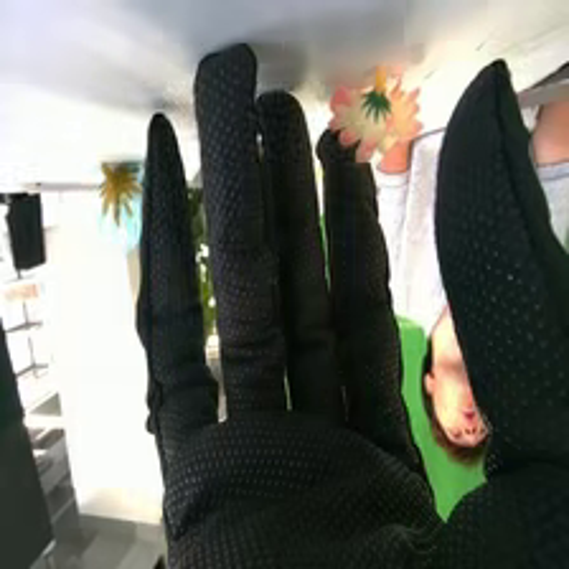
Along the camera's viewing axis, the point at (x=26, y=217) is 8.1 feet out.
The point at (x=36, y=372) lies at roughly 11.5 feet from the camera.
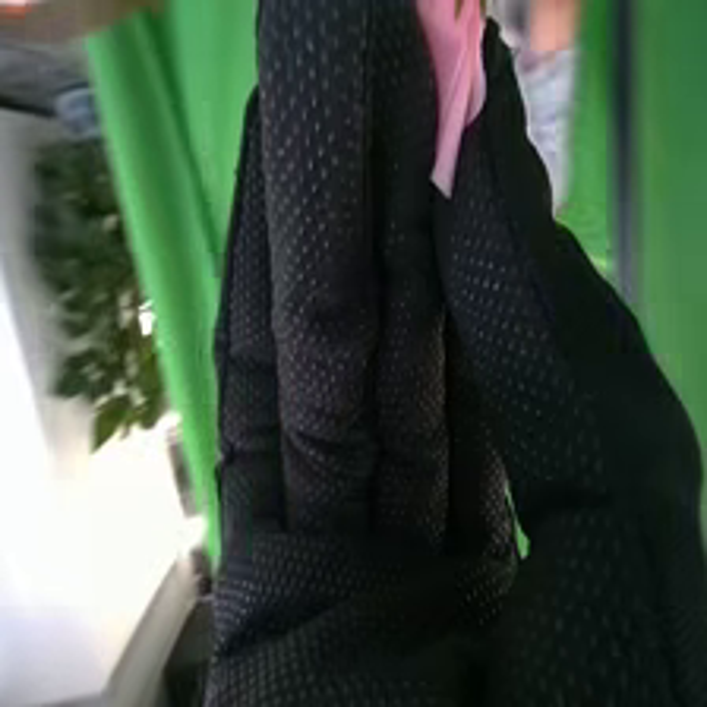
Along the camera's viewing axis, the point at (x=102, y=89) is 2.8 feet out.
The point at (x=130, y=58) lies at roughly 3.0 feet from the camera.
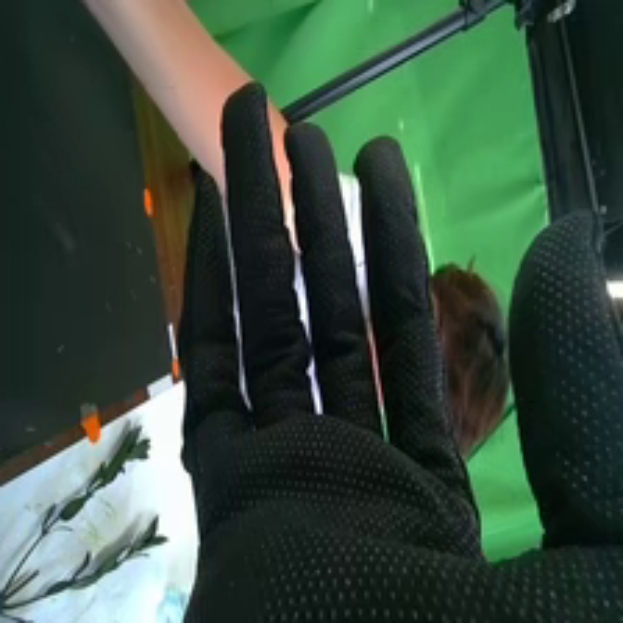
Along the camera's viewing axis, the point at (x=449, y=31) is 1.7 feet out.
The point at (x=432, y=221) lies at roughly 5.0 feet from the camera.
